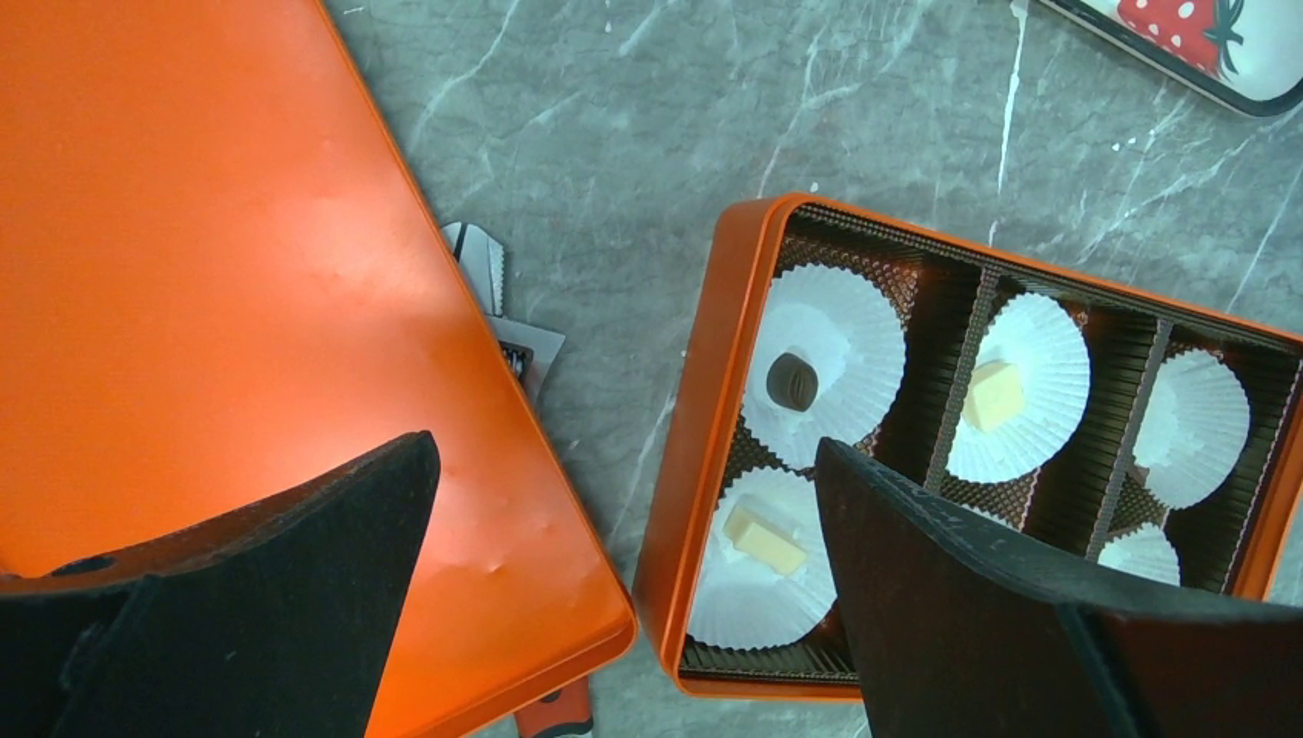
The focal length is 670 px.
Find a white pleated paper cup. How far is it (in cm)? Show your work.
Location: (758, 608)
Edge pixels: (753, 648), (793, 474)
Size in pixels = √((793 - 753)² + (648 - 474)²) = 179 px
True size ≈ 8.0 cm
Distance from the camera = focal length × true size / size in pixels = 670 × 8.0 / 179 = 29.9 cm
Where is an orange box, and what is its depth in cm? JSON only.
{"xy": [947, 280], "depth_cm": 29.4}
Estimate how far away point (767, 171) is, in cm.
29.2
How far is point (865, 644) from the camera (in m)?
0.114
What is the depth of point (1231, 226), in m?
0.369
